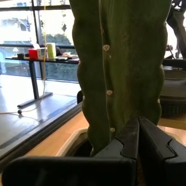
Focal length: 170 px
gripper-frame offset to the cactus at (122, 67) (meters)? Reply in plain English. Relative to the gripper's fingertips, the cactus at (122, 67) is positioned 0.008 m left, 0.035 m up and 0.011 m forward.
